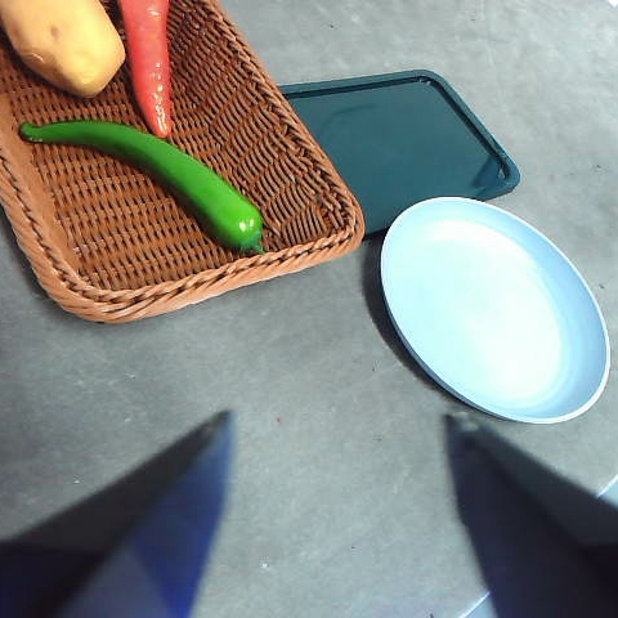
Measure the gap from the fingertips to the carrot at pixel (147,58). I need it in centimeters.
About 36.4 centimeters.
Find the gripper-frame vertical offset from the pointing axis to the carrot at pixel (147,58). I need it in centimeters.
The gripper should go 9.2 centimeters up.
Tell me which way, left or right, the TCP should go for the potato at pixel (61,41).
Should be left.
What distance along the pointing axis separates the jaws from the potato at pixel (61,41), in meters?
The potato at pixel (61,41): 0.285 meters.
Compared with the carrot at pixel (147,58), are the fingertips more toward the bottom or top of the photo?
The fingertips are nearer the bottom of the photo than the carrot at pixel (147,58).
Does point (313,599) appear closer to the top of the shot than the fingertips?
No.
